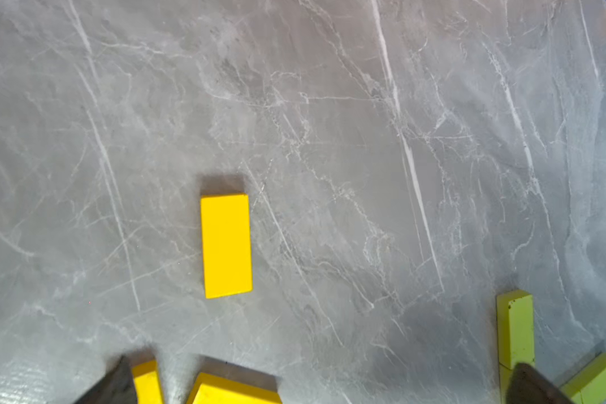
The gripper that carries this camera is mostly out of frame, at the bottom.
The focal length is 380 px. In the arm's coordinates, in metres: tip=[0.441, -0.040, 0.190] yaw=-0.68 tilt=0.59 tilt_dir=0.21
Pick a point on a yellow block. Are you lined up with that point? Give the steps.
Yellow block: at (225, 212)
Where the gripper would land: (227, 249)
Error right in the picture ≈ -0.001 m
Error up in the picture ≈ 0.022 m
Picture right, in the arm's axes = (cos(yaw), sin(yaw)) = (cos(-0.68), sin(-0.68)) = (0.778, -0.629)
Picture up, in the arm's axes = (-sin(yaw), cos(yaw)) = (0.629, 0.778)
Move = error right × picture right + error up × picture up = -0.001 × (0.778, -0.629) + 0.022 × (0.629, 0.778) = (0.013, 0.018) m
New position = tip + move = (0.441, -0.040) + (0.013, 0.018) = (0.454, -0.022) m
Distance to move = √(0.013² + 0.018²) = 0.022 m
Lined up (within 0.02 m)? 0.022 ≥ 0.02, so no
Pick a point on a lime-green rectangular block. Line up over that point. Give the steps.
Lime-green rectangular block: at (515, 302)
Where the gripper would land: (227, 249)
Error right in the picture ≈ 0.253 m
Error up in the picture ≈ -0.066 m
Picture right, in the arm's axes = (cos(yaw), sin(yaw)) = (cos(-0.68), sin(-0.68)) = (0.778, -0.629)
Picture up, in the arm's axes = (-sin(yaw), cos(yaw)) = (0.629, 0.778)
Move = error right × picture right + error up × picture up = 0.253 × (0.778, -0.629) + (-0.066) × (0.629, 0.778) = (0.155, -0.210) m
New position = tip + move = (0.441, -0.040) + (0.155, -0.210) = (0.596, -0.250) m
Distance to move = √(0.155² + (-0.210)²) = 0.261 m
Already lined up (within 0.02 m)? 0.261 ≥ 0.02, so no
